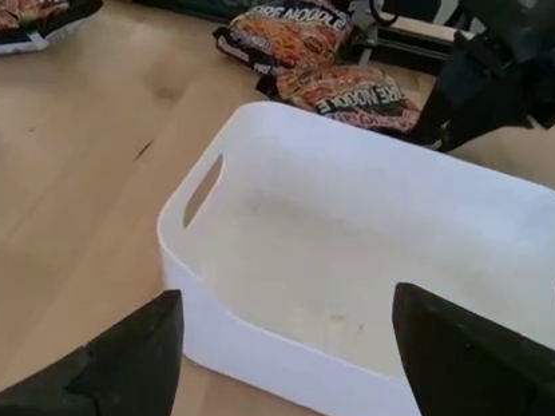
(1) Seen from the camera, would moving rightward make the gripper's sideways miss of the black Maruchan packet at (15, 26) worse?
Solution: yes
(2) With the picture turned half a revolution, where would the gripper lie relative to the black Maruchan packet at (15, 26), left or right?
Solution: left
